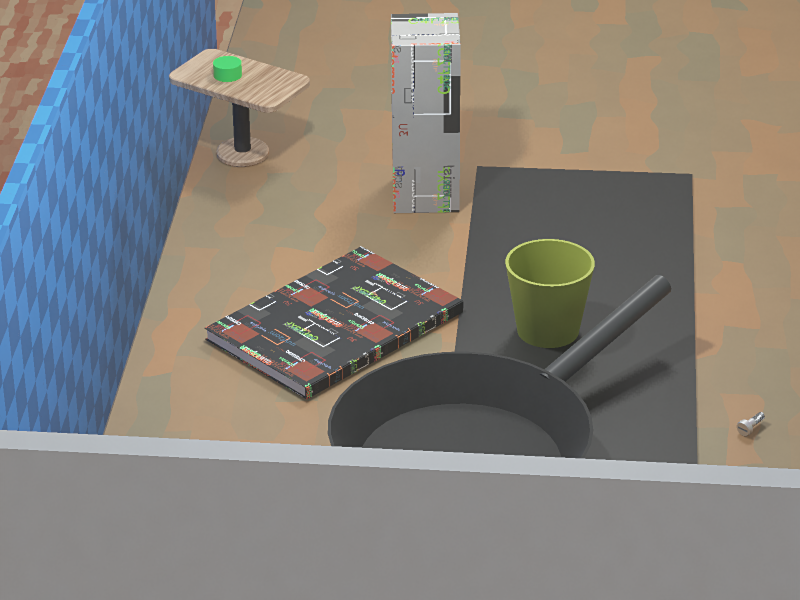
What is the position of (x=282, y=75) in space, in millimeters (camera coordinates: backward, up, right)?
(-2817, 243, -127)

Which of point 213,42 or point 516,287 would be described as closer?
point 516,287

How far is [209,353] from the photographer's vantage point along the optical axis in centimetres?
253.9

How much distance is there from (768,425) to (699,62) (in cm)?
72.7

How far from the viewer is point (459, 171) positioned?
8.966 feet

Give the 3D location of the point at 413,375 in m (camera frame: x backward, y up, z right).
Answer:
(-2.445, -0.071, 0.013)

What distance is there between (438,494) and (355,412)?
0.74m

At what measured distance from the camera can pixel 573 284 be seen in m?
2.49

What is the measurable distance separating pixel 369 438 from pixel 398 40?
1.534 ft

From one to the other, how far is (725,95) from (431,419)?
728 mm

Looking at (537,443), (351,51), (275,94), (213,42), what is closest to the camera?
(537,443)

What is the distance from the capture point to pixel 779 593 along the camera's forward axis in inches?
66.24

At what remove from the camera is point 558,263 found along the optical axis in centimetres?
256.2

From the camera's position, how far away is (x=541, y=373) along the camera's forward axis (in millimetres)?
2426

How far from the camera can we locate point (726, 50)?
120.78 inches

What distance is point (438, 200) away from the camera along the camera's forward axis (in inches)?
108.33

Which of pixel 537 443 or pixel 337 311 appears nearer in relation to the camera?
pixel 537 443
